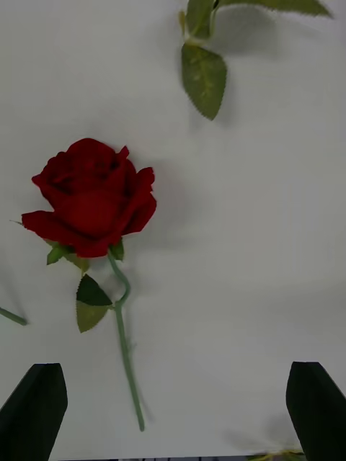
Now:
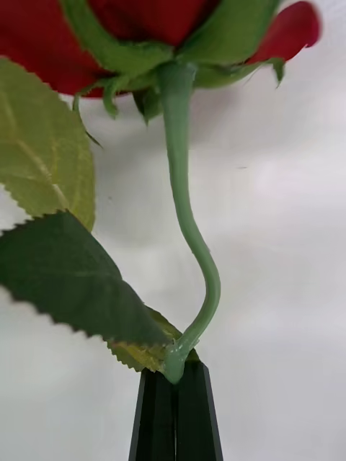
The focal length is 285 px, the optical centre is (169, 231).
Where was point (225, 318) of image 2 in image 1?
[179, 298]
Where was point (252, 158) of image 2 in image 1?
[188, 222]
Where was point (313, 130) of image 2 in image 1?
[220, 210]
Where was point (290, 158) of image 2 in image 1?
[208, 223]
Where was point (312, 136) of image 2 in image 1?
[219, 213]
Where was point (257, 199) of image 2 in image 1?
[192, 241]
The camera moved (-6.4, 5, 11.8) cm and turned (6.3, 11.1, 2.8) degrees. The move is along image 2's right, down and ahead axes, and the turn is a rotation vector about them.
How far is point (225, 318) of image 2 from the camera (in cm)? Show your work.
In image 1: (179, 298)
Lens distortion: small
Corrected for the turn = (179, 298) rotated by (-6.3, -11.1, -2.8) degrees = (127, 334)
Shift in x = 127 - 225 = -98 px
Pixels from centre = 127 - 169 = -42 px
Depth = (focal length * move right - pixels from centre * move ahead) / shift = (285 * (-6.4) - (-42) * 11.8) / (-98) = (-1824 - (-495.6)) / (-98) = -1328.4 / (-98) = 13.6 cm
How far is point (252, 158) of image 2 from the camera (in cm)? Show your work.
In image 1: (188, 222)
Lens distortion: small
Corrected for the turn = (188, 222) rotated by (-6.3, -11.1, -2.8) degrees = (133, 254)
Shift in x = 133 - 252 = -119 px
Pixels from centre = 133 - 169 = -36 px
Depth = (focal length * move right - pixels from centre * move ahead) / shift = (285 * (-6.4) - (-36) * 11.8) / (-119) = (-1824 - (-424.8)) / (-119) = -1399.2 / (-119) = 11.8 cm
